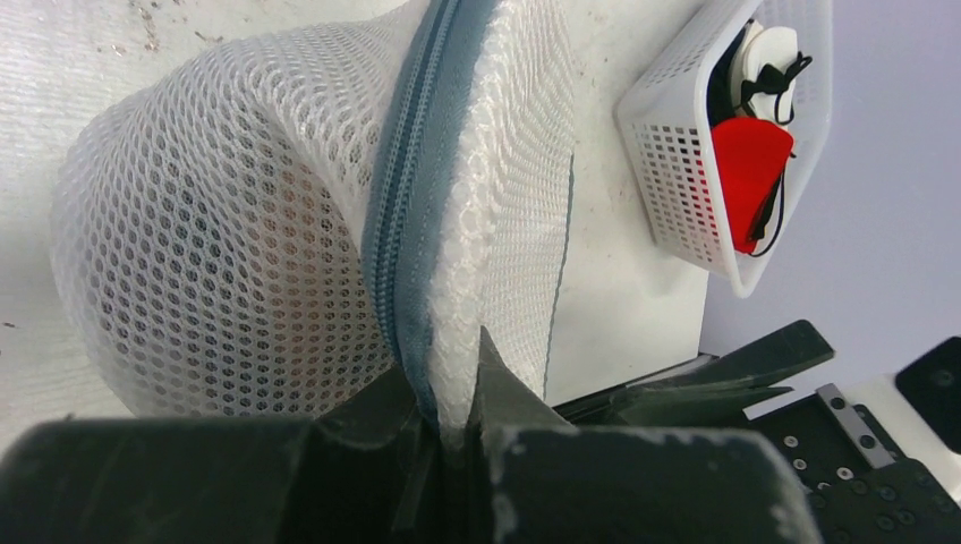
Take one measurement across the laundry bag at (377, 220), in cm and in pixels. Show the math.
Physical span ~ 17.0 cm
Endpoints: (52, 220), (568, 220)
Apparent span = 568 - 52 = 516 px
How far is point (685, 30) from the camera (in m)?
0.52
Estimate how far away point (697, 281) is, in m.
0.68
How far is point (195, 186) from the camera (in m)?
0.11
